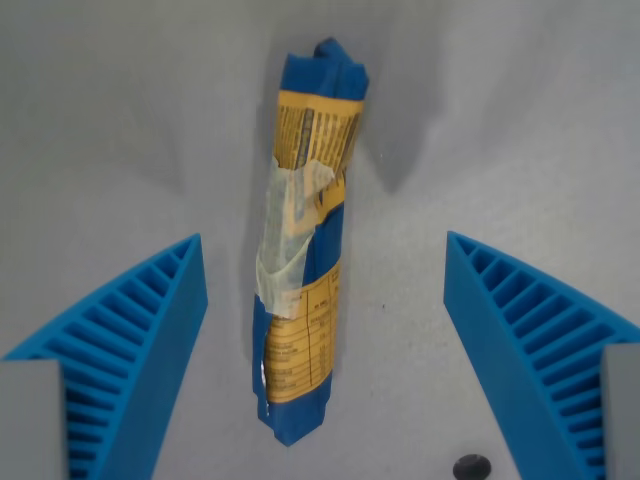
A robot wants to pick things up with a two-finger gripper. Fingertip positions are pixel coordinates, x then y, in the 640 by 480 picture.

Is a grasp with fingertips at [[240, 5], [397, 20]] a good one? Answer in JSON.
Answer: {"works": false, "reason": "slips"}

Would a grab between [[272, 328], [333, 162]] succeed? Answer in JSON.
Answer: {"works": false, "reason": "too_narrow"}

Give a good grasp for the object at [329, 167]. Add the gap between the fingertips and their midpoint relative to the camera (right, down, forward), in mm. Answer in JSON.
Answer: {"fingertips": [[232, 244], [367, 255]], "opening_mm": 54, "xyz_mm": [-9, 2, 240]}

